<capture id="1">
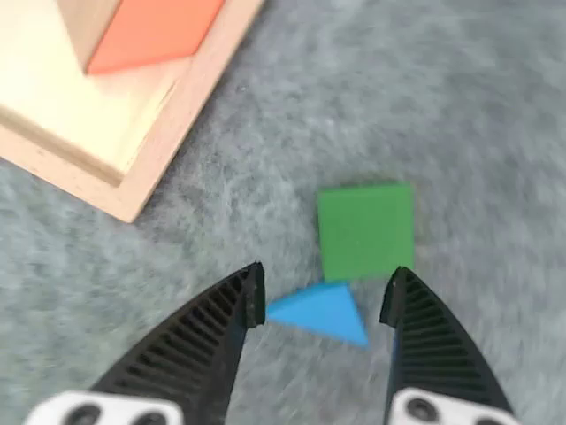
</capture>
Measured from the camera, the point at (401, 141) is 15.6cm away.
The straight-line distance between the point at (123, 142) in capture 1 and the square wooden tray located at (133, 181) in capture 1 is 1.4cm.
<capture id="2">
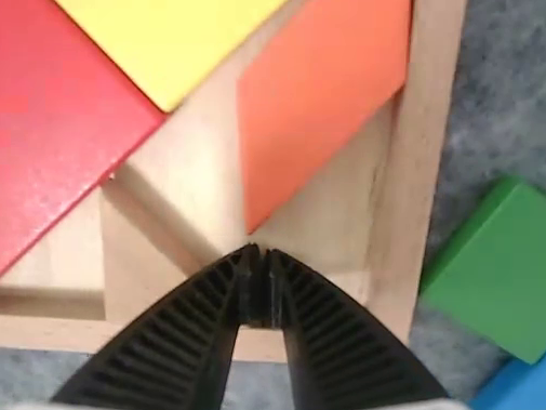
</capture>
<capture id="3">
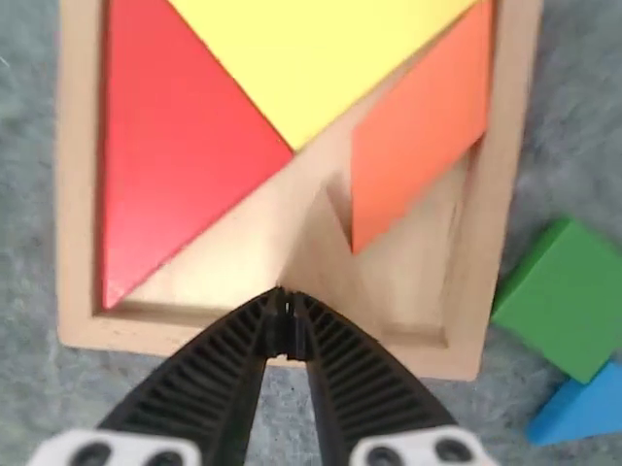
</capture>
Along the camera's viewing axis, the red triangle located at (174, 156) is 11.7cm out.
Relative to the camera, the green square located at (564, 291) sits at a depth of 12.3cm.
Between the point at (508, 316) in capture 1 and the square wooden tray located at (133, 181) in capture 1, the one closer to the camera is the square wooden tray located at (133, 181) in capture 1.
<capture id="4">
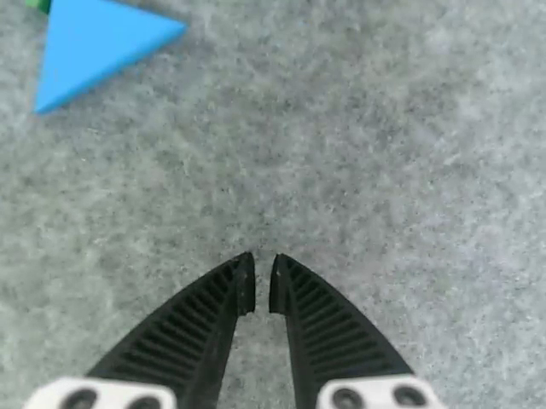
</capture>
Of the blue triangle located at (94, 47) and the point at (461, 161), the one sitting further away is the point at (461, 161).
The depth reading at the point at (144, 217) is 11.9cm.
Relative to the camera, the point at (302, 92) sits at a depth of 11.9cm.
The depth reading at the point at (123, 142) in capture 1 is 14.1cm.
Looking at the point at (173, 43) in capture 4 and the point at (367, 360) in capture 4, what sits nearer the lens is the point at (367, 360) in capture 4.
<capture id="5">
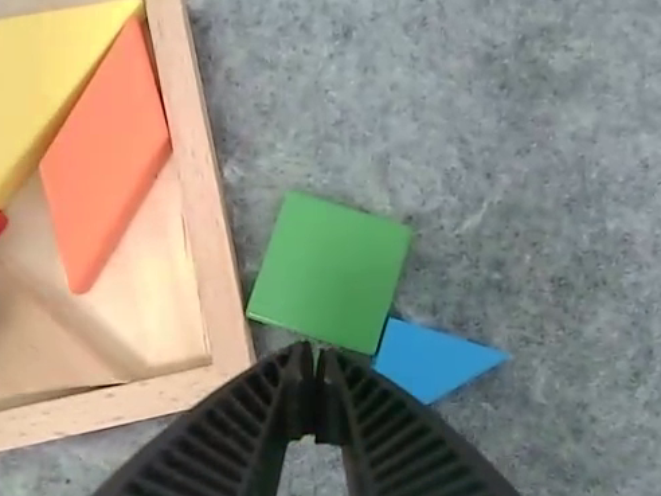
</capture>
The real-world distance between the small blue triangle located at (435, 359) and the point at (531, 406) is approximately 3.2cm.
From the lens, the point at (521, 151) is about 17.5cm away.
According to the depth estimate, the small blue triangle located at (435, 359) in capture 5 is 15.7cm from the camera.
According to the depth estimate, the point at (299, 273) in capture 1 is 16.6cm from the camera.
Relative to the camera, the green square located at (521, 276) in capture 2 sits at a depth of 11.2cm.
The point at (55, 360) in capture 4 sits 12.2cm from the camera.
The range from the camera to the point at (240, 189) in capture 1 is 15.3cm.
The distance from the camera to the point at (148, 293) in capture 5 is 16.7cm.
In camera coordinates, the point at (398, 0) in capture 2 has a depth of 9.3cm.
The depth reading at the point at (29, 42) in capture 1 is 12.8cm.
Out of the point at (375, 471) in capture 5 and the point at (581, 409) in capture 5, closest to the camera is the point at (375, 471) in capture 5.
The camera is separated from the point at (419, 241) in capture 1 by 16.9cm.
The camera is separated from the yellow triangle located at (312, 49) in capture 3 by 11.4cm.
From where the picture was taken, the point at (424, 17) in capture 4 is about 11.9cm away.
